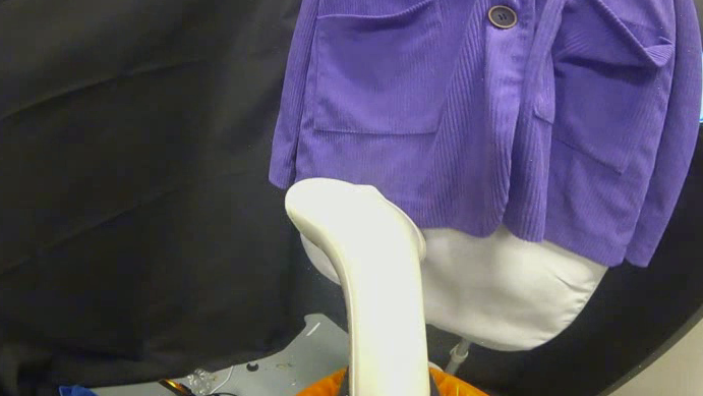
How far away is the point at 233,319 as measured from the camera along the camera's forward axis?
1.058 meters

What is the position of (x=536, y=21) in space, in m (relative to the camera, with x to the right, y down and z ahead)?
(0.119, -0.143, 0.171)

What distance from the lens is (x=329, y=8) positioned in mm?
277

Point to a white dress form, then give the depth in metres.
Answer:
(511, 299), 0.255 metres

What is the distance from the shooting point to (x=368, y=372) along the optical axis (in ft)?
0.335

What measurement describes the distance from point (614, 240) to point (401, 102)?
215mm

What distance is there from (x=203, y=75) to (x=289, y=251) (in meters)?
0.692

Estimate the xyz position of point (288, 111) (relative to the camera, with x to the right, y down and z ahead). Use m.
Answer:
(-0.070, -0.109, 0.349)

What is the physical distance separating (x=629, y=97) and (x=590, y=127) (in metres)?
0.042

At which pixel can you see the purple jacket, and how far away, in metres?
(490, 55), 0.186 metres

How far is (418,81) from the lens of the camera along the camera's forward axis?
249 millimetres

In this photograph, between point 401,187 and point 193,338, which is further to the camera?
point 193,338

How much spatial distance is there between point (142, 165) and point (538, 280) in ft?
2.708

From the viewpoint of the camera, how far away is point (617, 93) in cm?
16.2

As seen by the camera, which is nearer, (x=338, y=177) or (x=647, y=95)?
(x=647, y=95)

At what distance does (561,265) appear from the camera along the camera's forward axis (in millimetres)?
226

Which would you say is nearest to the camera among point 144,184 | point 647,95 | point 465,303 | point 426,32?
point 647,95

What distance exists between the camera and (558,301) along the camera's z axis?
0.234 metres

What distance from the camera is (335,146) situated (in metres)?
0.305

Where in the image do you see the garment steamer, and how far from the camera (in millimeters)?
(377, 330), 113 millimeters
